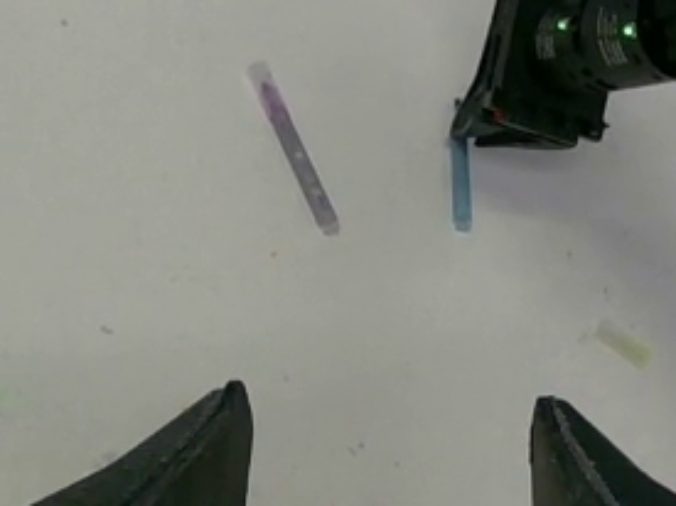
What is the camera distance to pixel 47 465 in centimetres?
45.8

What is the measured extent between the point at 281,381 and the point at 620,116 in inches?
14.88

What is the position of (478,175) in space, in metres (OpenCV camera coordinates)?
(0.096, -0.052, 0.653)

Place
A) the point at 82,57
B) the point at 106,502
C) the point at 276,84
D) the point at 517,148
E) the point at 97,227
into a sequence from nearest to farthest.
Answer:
1. the point at 106,502
2. the point at 97,227
3. the point at 82,57
4. the point at 276,84
5. the point at 517,148

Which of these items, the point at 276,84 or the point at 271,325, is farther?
the point at 276,84

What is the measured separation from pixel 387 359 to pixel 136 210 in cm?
16.3

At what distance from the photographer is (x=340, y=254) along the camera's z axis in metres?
0.578

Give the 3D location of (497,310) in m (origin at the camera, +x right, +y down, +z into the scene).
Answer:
(0.102, 0.037, 0.603)

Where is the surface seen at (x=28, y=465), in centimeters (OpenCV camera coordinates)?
(-14.2, 9.9, 45.5)

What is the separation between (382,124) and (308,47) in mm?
70

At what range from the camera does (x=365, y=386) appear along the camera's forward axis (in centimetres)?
54.2

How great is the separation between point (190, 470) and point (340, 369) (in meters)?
0.432

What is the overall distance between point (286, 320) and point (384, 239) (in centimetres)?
9.1

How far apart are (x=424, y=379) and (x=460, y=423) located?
0.110 feet

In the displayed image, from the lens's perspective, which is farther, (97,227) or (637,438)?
(637,438)

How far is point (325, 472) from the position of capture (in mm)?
508

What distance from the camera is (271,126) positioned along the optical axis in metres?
0.604

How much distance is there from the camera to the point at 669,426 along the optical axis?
0.615 meters

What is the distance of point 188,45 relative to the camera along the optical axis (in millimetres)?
608

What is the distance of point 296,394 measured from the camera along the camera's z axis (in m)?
0.524

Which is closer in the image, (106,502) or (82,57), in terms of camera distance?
(106,502)

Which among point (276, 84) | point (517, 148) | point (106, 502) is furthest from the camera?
point (517, 148)

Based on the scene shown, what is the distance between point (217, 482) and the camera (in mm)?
126
